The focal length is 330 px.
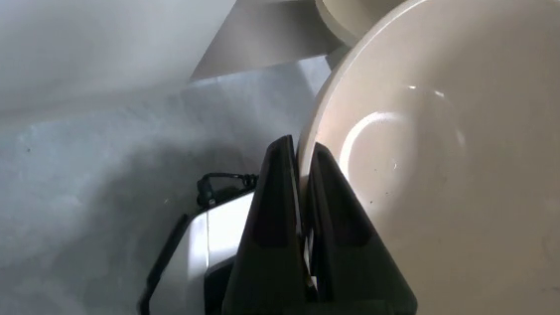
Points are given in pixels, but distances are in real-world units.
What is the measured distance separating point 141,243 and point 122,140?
8.73 inches

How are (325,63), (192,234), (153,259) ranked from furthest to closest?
(325,63), (153,259), (192,234)

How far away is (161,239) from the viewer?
0.694m

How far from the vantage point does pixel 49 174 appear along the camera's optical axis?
604 millimetres

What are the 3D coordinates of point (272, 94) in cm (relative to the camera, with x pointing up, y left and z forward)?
(16.5, 2.1, 86.1)

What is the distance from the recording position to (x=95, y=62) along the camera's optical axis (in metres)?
0.330

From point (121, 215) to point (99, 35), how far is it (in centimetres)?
47.9

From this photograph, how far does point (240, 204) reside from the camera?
0.529 meters

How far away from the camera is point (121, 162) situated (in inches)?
26.33

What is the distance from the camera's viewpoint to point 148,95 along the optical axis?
22.05 inches

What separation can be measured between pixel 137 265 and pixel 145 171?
0.199 meters

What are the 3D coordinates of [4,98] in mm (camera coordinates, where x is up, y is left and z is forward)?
(64, 303, 347)

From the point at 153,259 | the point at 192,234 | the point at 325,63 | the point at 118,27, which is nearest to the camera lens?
the point at 118,27

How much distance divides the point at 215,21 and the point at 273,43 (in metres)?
0.380

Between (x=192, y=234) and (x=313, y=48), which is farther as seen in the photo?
(x=313, y=48)

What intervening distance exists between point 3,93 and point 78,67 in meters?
0.089

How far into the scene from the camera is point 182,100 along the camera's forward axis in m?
0.744

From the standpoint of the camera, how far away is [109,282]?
63.8 cm

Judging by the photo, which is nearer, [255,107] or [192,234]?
[192,234]

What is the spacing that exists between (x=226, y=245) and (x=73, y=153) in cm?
37.2

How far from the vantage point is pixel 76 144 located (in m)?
0.631

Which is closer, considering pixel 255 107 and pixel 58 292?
pixel 58 292

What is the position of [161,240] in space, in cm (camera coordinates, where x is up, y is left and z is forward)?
(-18.2, 25.9, 69.4)
